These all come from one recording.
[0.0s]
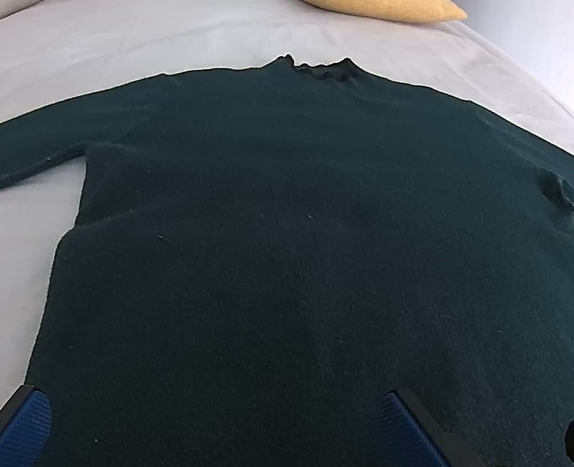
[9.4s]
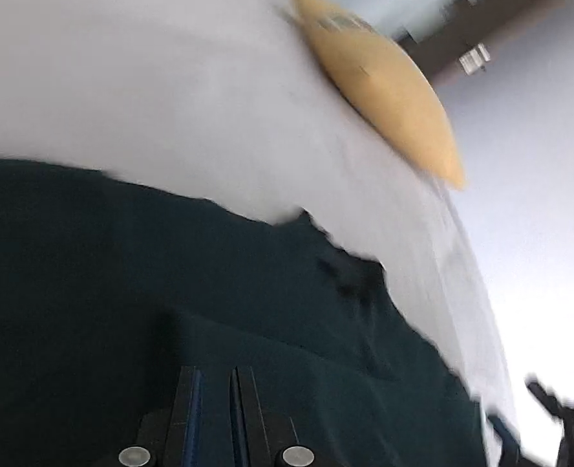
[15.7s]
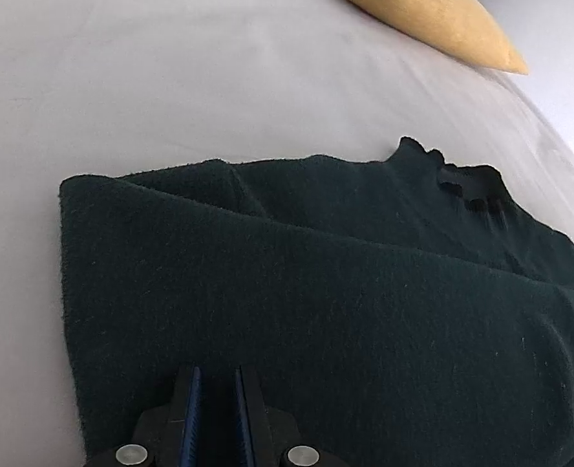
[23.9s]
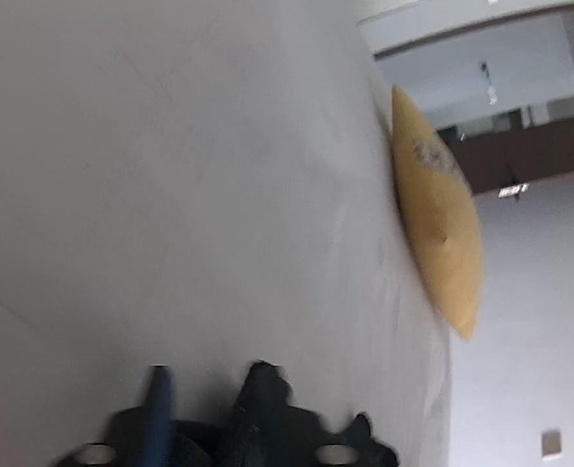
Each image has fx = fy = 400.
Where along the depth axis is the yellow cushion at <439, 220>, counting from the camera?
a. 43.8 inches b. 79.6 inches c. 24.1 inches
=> c
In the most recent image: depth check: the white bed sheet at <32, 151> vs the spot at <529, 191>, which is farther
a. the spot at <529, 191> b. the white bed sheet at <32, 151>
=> a
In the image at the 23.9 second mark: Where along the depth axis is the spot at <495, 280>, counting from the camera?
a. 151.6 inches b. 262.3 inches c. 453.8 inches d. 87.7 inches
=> d
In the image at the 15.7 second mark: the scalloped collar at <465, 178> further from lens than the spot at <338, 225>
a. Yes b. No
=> a
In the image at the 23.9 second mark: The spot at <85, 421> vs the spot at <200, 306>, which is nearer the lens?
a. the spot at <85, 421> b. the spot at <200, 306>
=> a
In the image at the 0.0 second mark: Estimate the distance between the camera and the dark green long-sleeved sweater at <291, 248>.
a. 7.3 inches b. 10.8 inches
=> b
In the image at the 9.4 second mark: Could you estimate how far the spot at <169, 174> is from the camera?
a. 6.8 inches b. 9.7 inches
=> b
